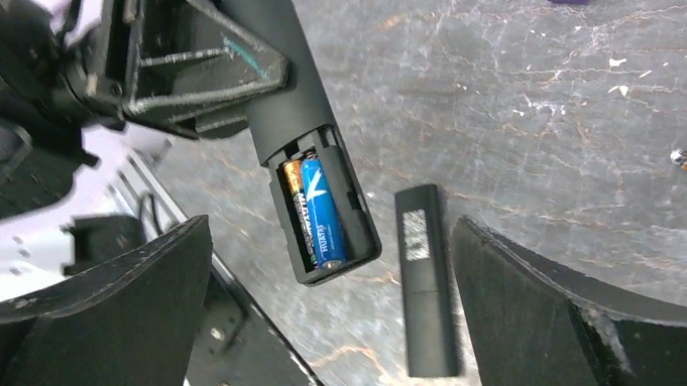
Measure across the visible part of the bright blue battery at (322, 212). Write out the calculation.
Actual size ~ 4.3 cm
Opposite edges: (313, 158), (332, 268)
Size in the image = sqrt((332 - 313)**2 + (268 - 158)**2) = 112 px
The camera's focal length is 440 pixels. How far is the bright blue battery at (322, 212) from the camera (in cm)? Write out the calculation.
Depth = focal length * actual size / size in the image = 440 * 4.3 / 112 = 16.9 cm
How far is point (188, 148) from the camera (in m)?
0.630
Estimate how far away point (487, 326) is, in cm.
11.5
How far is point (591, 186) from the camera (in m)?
0.310
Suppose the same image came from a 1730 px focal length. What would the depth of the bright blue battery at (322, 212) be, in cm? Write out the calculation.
Depth = focal length * actual size / size in the image = 1730 * 4.3 / 112 = 66.4 cm
